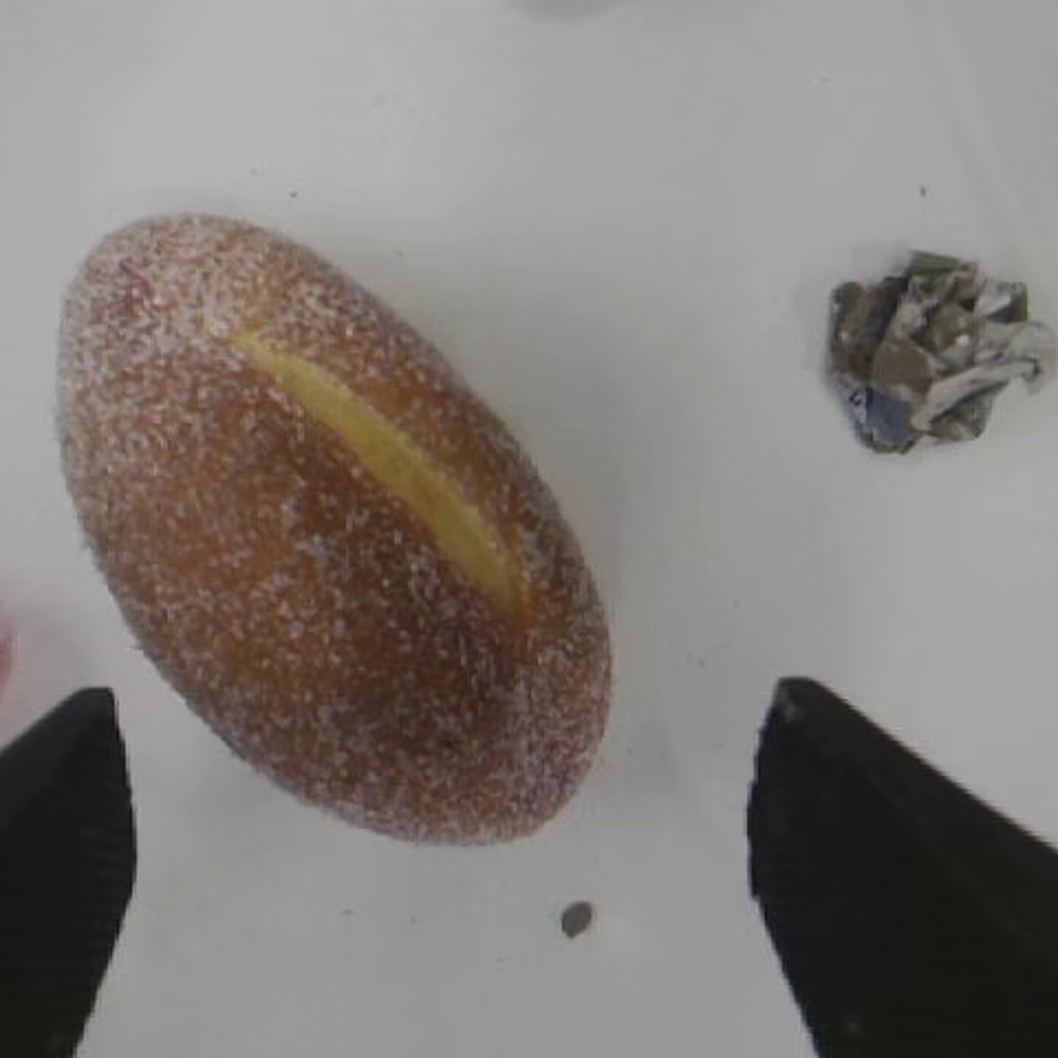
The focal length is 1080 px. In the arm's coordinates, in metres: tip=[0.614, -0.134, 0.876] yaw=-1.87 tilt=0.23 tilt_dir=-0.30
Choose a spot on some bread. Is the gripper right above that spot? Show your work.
Bread: at (329, 525)
Spot straight below the gripper: (433, 642)
Offset right in the image ≈ -0.014 m
Offset up in the image ≈ 0.016 m
Image right, in the arm's axes = (cos(yaw), sin(yaw)) = (cos(-1.87), sin(-1.87)) = (-0.295, -0.956)
Image up, in the arm's axes = (-sin(yaw), cos(yaw)) = (0.956, -0.295)
Move = offset right * image right + offset up * image up = -0.014 * (-0.295, -0.956) + 0.016 * (0.956, -0.295) = (0.019, 0.009) m
Target = tip + move = (0.614, -0.134) + (0.019, 0.009) = (0.633, -0.125) m
Length of the move = sqrt(0.019^2 + 0.009^2) = 0.021 m
Lined up (within 0.02 m)? 0.021 >= 0.02, so no
